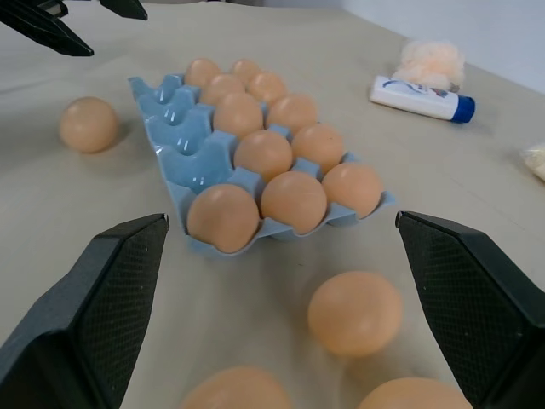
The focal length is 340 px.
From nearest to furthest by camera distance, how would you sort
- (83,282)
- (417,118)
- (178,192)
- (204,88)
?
(83,282), (178,192), (204,88), (417,118)

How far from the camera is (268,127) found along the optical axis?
28.2cm

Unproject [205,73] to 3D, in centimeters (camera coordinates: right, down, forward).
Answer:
(-6.1, -12.8, 32.8)

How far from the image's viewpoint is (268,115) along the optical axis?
29.2 centimetres

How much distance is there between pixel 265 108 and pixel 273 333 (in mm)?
198

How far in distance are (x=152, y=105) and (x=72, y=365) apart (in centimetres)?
27.3

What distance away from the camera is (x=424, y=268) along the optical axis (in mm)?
88

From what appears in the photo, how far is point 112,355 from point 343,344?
108 mm

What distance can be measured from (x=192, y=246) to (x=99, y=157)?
0.160 m

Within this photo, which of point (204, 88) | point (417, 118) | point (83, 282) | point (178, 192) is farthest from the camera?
point (417, 118)

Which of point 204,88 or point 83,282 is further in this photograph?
point 204,88

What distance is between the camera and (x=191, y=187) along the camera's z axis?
0.232m

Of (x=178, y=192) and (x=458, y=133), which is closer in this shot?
(x=178, y=192)

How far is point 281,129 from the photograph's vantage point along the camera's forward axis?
0.877 feet

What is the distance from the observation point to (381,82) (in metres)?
0.431

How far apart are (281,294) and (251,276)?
0.022 m

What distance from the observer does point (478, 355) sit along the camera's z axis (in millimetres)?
66

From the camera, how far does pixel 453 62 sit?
44.5cm

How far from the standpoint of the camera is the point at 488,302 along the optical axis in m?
0.063

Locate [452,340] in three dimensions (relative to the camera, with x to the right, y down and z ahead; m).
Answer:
(0.041, 0.030, 0.074)

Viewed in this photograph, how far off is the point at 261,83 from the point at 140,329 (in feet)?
0.916

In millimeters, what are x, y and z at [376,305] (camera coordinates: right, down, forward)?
(48, 45, 149)
